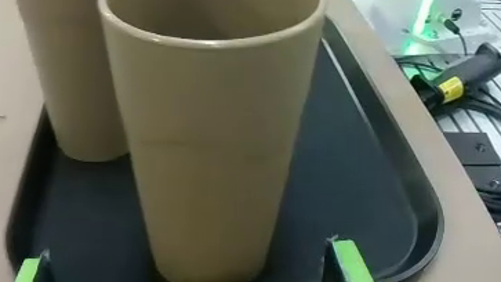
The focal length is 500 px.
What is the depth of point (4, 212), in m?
0.303
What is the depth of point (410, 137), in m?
0.357
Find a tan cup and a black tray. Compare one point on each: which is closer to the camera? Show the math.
Tan cup: pixel (177, 60), depth ≈ 15.7 cm
Black tray: pixel (358, 185), depth ≈ 31.5 cm
Compare the depths: 15.7 < 31.5
Closer to the camera: tan cup
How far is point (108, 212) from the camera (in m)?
0.302
